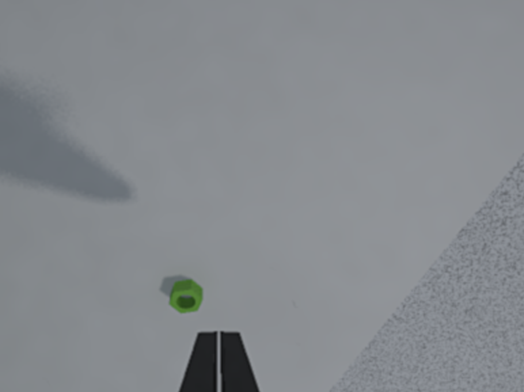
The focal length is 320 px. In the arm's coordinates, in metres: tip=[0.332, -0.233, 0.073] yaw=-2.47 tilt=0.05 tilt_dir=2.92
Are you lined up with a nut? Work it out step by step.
Nut: pixel (186, 301)
Going straight down, the gripper lands at: (214, 234)
Offset right in the image ≈ -0.019 m
Offset up in the image ≈ -0.050 m
Image right, in the arm's axes = (cos(yaw), sin(yaw)) = (cos(-2.47), sin(-2.47)) = (-0.783, -0.622)
Image up, in the arm's axes = (-sin(yaw), cos(yaw)) = (0.622, -0.783)
Move = offset right × image right + offset up × image up = -0.019 × (-0.783, -0.622) + (-0.050) × (0.622, -0.783) = (-0.016, 0.051) m
Goal = tip + move = (0.332, -0.233) + (-0.016, 0.051) = (0.316, -0.182) m
Length of the move = √((-0.016)² + 0.051²) = 0.053 m
Lined up (within 0.02 m)? 0.053 ≥ 0.02, so no
